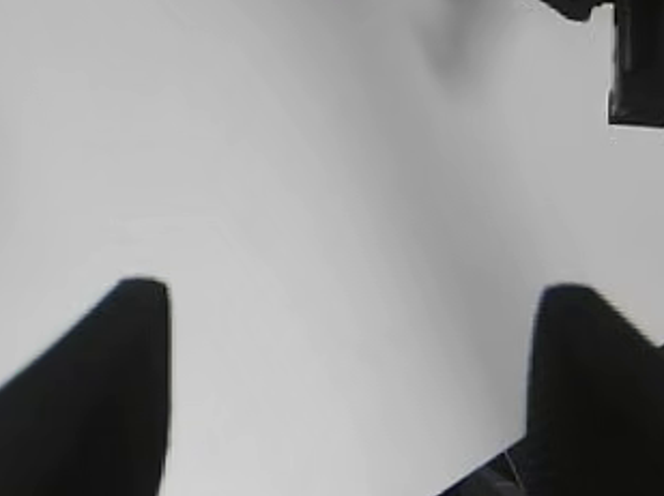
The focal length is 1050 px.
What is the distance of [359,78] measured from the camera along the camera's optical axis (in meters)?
0.400

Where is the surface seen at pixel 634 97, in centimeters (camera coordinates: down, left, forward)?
(-4.1, -8.3, 28.6)

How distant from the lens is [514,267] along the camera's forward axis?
16.58 inches

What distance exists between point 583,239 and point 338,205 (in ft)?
0.354

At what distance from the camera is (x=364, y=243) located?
0.398 m

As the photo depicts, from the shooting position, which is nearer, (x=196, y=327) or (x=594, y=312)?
(x=594, y=312)

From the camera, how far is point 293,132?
39.0cm

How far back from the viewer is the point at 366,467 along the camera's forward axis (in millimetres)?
395

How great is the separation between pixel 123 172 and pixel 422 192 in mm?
115

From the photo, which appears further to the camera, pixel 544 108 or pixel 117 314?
pixel 544 108

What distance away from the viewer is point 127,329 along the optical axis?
103mm

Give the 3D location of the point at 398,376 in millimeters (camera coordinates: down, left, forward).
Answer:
(47, -25, 401)

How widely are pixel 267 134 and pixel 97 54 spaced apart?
0.067 metres

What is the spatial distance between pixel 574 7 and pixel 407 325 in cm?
14.2

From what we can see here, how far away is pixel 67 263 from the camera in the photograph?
1.176 ft

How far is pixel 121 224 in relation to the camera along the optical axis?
1.199ft

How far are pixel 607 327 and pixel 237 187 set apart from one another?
11.09 inches

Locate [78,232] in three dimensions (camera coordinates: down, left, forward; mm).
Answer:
(-5, 85, 360)

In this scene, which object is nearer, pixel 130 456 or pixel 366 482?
pixel 130 456

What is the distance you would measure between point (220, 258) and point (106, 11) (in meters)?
0.096

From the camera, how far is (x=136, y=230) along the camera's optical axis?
36.7 cm
